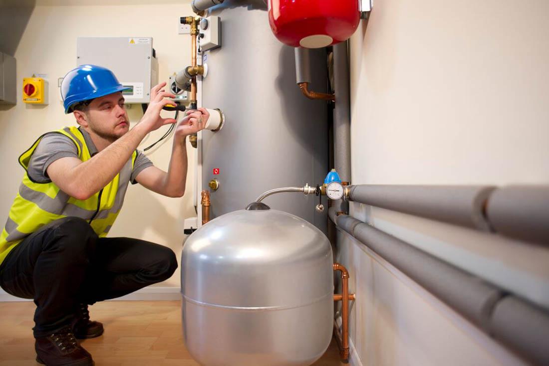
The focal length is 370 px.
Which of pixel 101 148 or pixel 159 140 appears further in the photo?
pixel 159 140

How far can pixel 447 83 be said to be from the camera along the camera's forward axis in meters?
0.44

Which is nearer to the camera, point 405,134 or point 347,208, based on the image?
point 405,134

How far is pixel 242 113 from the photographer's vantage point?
111cm

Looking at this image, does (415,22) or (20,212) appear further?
(20,212)

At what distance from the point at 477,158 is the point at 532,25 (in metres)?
0.13

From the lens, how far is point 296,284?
590 mm

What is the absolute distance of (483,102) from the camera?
0.36 metres

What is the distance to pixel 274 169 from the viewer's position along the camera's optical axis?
42.6 inches

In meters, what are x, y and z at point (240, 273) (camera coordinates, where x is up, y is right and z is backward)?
(-0.14, -0.05, -0.57)

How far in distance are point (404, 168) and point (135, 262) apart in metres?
0.99

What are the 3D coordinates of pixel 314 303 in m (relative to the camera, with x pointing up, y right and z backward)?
(-0.20, 0.07, -0.61)

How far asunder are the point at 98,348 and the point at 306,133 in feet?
3.14

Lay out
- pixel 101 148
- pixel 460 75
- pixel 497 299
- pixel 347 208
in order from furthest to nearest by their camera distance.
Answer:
pixel 101 148 → pixel 347 208 → pixel 460 75 → pixel 497 299

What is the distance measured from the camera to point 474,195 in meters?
0.30

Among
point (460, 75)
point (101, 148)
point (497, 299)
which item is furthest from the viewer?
point (101, 148)

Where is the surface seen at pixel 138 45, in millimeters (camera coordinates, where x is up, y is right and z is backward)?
(649, -639, -1724)

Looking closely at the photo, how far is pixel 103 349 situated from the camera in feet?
3.83

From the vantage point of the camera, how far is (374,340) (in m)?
0.77

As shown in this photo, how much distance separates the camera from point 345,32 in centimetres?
80

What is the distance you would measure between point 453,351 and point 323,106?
89 cm

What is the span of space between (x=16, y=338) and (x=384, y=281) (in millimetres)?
1304

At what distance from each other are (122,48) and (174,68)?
0.82ft
